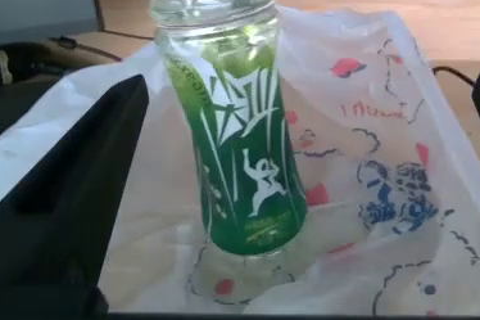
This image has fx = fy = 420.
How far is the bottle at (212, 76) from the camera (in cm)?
23.0
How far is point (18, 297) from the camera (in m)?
0.059
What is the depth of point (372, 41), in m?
0.342
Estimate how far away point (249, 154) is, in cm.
24.3
